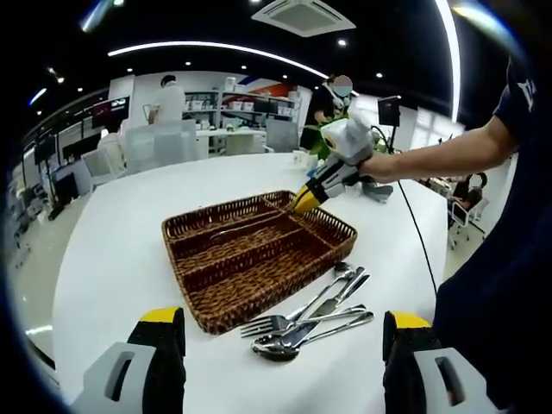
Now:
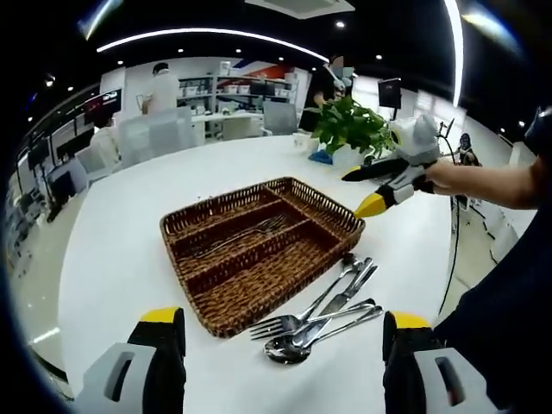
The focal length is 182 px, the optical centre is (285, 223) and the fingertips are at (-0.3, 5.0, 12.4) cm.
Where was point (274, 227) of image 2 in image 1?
[269, 235]
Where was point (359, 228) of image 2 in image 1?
[351, 238]
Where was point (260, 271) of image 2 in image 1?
[253, 274]
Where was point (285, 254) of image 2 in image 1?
[278, 260]
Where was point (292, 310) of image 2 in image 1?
[283, 311]
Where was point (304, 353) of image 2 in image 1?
[292, 352]
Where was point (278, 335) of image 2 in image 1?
[267, 334]
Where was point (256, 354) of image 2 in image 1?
[246, 352]
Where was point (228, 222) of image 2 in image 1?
[227, 229]
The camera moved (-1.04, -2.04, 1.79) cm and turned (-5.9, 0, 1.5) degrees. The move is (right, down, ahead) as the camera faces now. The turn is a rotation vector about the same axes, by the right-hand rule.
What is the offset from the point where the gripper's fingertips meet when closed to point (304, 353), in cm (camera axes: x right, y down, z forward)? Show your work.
Same point in image 1: (292, 352)
Lens distortion: too large to triangulate
Depth by eye ≈ 17.9 cm
Right of the camera ≈ 2.2 cm
Down from the camera ≈ 15.7 cm
From the fingertips = (right, down, depth) - fingertips = (2.2, 15.7, 17.9) - (-0.3, 5.0, 12.4) = (2.5, 10.7, 5.5) cm
Would closing now pinch that exact spot? no
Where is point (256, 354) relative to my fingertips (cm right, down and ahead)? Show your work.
Same point in image 1: (246, 352)
Lens distortion: too large to triangulate
Depth by eye ≈ 18.3 cm
Right of the camera ≈ -3.7 cm
Down from the camera ≈ 16.5 cm
From the fingertips = (right, down, depth) - fingertips = (-3.7, 16.5, 18.3) - (-0.3, 5.0, 12.4) = (-3.4, 11.5, 5.9) cm
Would closing now pinch that exact spot? no
